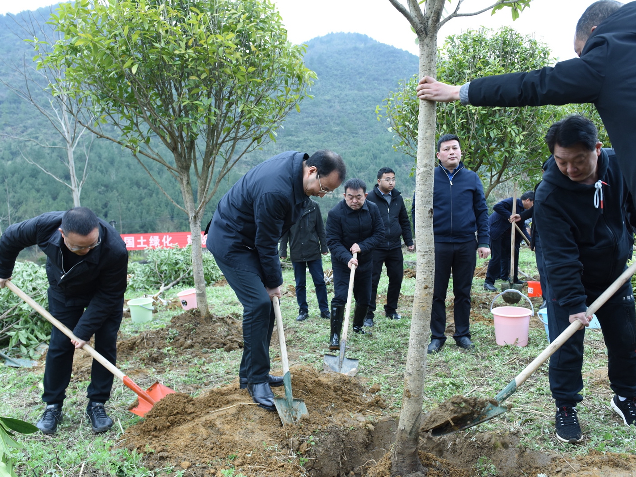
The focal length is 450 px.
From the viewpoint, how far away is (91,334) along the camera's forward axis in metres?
2.98

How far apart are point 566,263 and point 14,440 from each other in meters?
2.91

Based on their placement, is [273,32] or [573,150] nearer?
[573,150]

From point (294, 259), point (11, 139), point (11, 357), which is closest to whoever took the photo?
point (11, 357)

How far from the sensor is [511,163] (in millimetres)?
7239

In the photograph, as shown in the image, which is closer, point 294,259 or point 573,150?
point 573,150

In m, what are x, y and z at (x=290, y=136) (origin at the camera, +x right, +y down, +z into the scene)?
(-2.56, -9.61, 42.37)

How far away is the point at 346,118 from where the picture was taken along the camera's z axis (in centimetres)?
4861

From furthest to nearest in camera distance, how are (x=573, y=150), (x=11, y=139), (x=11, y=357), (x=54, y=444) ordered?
(x=11, y=139), (x=11, y=357), (x=54, y=444), (x=573, y=150)

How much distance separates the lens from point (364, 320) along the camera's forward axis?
5362mm

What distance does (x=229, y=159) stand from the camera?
509 cm

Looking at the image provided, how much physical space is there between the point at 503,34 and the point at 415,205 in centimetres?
576

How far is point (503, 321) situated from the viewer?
4.21 m

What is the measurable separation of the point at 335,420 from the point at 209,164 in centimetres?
345

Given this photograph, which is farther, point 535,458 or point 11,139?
point 11,139

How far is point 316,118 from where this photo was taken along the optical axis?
1921 inches

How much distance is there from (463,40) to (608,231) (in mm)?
5354

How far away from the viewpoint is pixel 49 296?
3.15 m

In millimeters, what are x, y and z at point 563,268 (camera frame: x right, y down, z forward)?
(1331, 160, 2407)

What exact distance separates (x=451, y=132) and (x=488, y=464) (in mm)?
5024

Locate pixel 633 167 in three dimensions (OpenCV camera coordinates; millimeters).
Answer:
(1170, -263, 1641)

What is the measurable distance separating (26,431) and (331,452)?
155cm

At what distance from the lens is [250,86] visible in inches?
192
